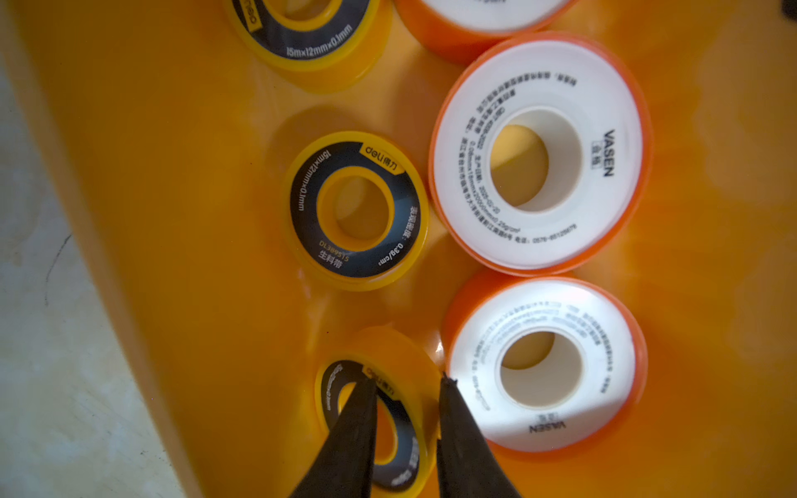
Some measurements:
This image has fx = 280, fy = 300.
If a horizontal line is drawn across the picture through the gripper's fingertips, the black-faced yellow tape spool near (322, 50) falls above it.
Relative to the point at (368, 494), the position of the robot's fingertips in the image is higher.
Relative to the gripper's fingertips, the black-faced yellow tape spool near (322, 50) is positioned 3cm to the left, 10cm up and 5cm forward.
